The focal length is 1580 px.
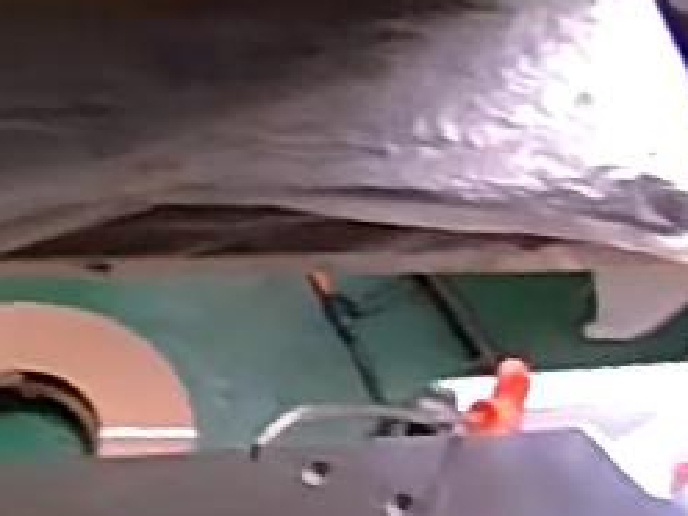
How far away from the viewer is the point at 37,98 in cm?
63.5

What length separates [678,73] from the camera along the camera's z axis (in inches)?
25.50

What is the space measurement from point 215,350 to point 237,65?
1.311 meters

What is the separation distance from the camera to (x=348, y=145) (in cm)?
57.8

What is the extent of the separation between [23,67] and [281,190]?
0.146 m

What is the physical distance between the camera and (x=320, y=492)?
70.4 centimetres

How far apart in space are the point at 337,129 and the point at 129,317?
1.387 metres

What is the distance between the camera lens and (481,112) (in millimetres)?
605

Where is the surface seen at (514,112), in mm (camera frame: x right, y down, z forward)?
(65, -56, 611)

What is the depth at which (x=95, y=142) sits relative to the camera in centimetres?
61.8

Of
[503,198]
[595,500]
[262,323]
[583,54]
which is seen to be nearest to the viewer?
[503,198]

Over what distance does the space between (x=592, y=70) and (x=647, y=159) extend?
0.055 metres

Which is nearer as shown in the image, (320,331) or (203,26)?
(203,26)

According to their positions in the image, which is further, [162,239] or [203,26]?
[203,26]

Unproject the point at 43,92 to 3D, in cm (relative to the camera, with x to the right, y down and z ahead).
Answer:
(-12.3, -6.7, 63.7)

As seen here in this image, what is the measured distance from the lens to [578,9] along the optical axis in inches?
26.13

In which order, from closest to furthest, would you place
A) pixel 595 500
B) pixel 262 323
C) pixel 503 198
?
1. pixel 503 198
2. pixel 595 500
3. pixel 262 323

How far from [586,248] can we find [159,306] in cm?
138.2

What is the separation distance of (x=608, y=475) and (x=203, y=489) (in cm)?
18.6

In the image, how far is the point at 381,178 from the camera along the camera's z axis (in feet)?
1.878

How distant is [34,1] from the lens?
66.9 centimetres

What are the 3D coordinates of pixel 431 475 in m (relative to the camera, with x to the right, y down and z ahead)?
(0.040, 0.099, 0.720)
